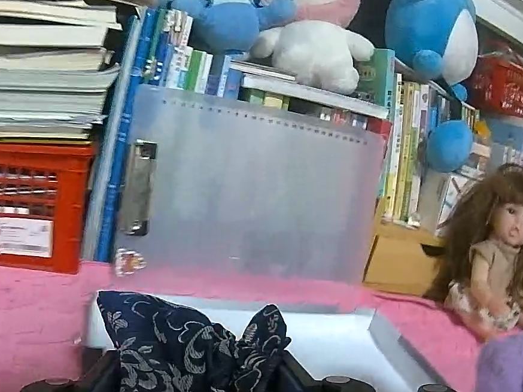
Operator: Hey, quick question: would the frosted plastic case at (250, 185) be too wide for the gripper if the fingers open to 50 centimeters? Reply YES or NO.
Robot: NO
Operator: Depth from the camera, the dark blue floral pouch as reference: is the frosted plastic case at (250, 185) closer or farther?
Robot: farther
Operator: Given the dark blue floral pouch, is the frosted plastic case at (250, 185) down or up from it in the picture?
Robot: up
